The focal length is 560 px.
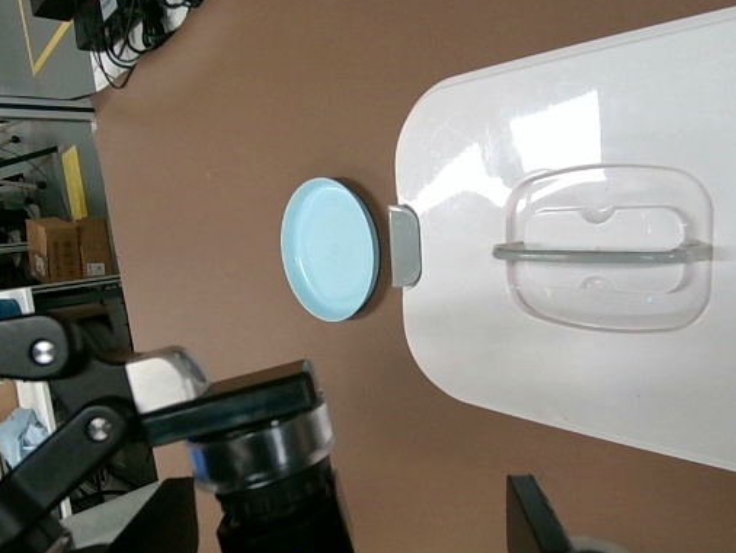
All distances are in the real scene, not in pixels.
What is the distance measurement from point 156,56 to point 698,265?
984 mm

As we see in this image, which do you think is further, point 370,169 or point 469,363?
point 370,169

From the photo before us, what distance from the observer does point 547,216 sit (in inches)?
13.69

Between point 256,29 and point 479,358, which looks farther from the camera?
point 256,29

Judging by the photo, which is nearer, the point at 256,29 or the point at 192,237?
the point at 256,29

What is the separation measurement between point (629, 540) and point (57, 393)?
0.51 meters

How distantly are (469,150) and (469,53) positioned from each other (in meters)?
0.21

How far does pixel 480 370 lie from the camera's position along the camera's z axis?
0.40 meters

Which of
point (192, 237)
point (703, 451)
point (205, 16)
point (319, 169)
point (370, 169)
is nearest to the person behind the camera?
point (703, 451)

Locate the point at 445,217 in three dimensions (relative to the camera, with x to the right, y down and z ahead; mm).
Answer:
(56, -42, 404)

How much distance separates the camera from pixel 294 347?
32.72 inches

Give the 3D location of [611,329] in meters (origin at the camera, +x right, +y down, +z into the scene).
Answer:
(0.145, 0.032, 0.328)

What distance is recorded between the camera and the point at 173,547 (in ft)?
0.45

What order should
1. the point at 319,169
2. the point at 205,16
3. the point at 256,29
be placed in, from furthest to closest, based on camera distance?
the point at 205,16
the point at 256,29
the point at 319,169

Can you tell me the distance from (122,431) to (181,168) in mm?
917

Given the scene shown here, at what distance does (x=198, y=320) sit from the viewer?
3.421 ft

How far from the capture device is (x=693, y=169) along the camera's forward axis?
284mm

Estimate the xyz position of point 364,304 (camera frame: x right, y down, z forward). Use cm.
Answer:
(-0.4, 3.5, 69.3)

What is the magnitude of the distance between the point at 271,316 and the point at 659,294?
0.64 m

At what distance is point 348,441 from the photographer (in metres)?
0.77

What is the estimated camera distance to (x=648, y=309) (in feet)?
1.02

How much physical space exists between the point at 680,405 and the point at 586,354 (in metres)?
0.06

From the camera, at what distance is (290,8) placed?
0.73 metres
